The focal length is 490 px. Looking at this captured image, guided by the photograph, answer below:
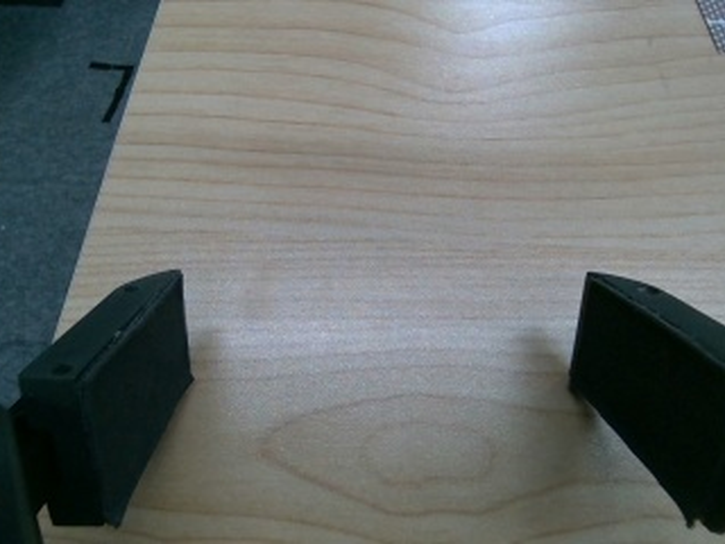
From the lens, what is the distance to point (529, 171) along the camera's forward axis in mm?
127

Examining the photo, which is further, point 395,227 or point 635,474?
point 395,227

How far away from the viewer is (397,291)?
0.366 ft

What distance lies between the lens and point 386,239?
117 mm

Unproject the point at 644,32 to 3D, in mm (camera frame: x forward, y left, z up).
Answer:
(151, -85, 72)

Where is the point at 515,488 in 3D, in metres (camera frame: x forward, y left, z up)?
(0.095, -0.029, -0.041)

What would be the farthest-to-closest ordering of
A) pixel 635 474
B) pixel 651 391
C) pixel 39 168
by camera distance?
pixel 39 168 → pixel 635 474 → pixel 651 391

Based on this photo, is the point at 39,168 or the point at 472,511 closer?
the point at 472,511

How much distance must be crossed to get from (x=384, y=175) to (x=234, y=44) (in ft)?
0.208

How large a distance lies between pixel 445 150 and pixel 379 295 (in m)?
0.045

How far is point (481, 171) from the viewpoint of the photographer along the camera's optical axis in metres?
0.127

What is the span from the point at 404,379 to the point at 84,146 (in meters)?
0.840

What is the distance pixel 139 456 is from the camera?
7.2 cm

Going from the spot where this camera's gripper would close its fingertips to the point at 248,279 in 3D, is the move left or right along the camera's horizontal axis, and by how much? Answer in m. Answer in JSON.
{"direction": "left", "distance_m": 0.030}

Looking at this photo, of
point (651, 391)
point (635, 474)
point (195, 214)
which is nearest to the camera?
point (651, 391)

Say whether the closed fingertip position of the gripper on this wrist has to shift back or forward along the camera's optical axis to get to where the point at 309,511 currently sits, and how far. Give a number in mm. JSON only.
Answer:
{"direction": "back", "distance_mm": 23}

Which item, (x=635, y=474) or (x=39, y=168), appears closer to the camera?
(x=635, y=474)

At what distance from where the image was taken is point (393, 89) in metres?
0.138

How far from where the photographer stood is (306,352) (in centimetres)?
10.4

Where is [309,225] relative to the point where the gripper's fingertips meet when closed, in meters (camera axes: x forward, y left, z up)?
(0.004, 0.017, 0.019)

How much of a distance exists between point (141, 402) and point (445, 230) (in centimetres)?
7.7

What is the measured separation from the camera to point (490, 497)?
0.093 m

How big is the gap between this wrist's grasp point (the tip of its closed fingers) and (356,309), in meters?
0.007

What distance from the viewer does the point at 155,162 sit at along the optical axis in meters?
0.124

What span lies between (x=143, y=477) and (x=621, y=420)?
0.085m

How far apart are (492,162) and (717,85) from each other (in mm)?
72

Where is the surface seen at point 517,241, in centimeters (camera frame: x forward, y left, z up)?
(11.8, -3.7, 0.7)
